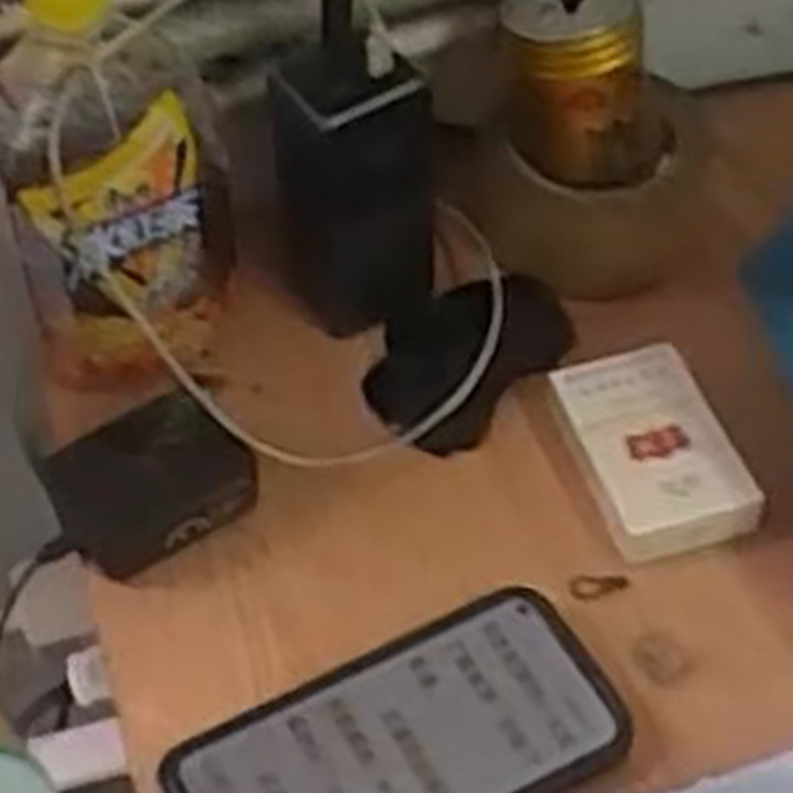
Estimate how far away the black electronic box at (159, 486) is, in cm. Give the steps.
Edges: (65, 543), (245, 446)
Real span ≈ 8.5 cm
Span in pixels = √((245 - 65)² + (543 - 446)²) = 204 px
Focal length ≈ 1660 px
Distance = focal length · real span / span in pixels = 1660 · 8.5 / 204 = 69.2 cm
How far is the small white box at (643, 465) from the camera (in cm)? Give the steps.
Edges: (616, 353), (704, 549)
Real span ≈ 8.8 cm
Span in pixels = √((704 - 616)² + (549 - 353)²) = 215 px
Distance = focal length · real span / span in pixels = 1660 · 8.8 / 215 = 67.9 cm
